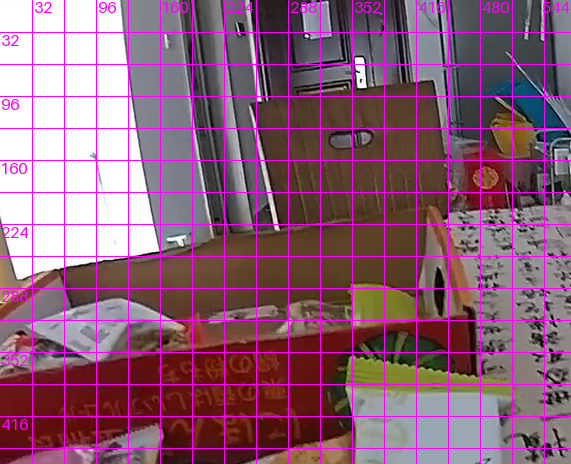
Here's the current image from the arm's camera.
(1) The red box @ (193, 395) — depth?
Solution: 287 millimeters.
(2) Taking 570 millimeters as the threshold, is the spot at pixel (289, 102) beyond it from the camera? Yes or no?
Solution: Yes.
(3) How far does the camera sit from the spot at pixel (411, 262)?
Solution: 487 millimeters.
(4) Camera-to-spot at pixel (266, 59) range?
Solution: 4923 millimeters.
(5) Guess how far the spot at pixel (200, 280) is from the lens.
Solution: 515 millimeters.
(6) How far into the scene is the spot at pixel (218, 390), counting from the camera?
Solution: 284 millimeters.
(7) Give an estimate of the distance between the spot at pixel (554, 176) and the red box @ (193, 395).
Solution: 1974 millimeters.
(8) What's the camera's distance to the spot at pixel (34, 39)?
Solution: 2891 millimeters.
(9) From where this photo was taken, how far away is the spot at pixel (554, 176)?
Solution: 1996 millimeters.
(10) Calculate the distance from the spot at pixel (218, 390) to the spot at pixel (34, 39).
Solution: 3092 millimeters.
